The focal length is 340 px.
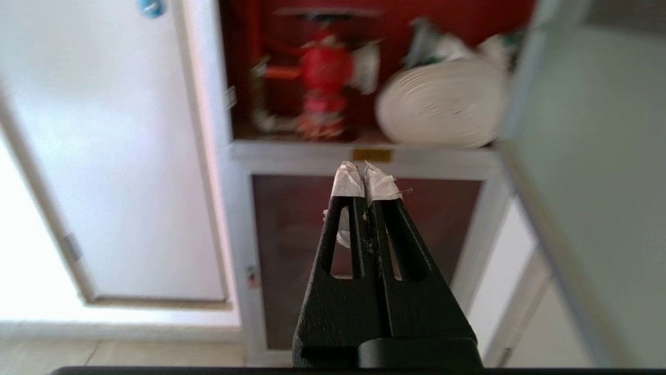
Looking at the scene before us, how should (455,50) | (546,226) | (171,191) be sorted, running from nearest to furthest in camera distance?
(546,226)
(455,50)
(171,191)

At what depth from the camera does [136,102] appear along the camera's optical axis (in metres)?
0.911

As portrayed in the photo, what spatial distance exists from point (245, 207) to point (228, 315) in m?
0.708

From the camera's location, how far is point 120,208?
1.095 meters

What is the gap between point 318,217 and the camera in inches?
33.13

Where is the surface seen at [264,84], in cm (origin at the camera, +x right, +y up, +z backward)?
(-15.6, 24.1, -74.6)

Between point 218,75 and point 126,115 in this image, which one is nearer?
point 218,75

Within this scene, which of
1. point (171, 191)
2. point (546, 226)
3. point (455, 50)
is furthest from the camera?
point (171, 191)

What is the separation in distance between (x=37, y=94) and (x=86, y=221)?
1.406 feet

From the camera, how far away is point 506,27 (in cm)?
73.8

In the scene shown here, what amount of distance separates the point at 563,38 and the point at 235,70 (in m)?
0.621

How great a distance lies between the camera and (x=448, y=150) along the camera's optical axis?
2.431 ft

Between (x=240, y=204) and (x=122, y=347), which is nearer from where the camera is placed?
(x=240, y=204)

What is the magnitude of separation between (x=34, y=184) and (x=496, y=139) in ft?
4.361

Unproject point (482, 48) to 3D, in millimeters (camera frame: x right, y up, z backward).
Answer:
(323, 314, -726)

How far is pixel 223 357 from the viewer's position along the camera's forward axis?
1.354 meters

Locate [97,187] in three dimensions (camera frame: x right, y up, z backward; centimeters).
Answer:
(-74.9, 1.5, -105.2)

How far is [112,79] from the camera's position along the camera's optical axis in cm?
87.7

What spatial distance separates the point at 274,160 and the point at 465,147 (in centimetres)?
42.8

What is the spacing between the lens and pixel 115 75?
2.863 ft

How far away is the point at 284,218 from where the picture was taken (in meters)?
0.841

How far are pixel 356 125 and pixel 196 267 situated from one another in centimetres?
82.5

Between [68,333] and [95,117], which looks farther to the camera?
[68,333]
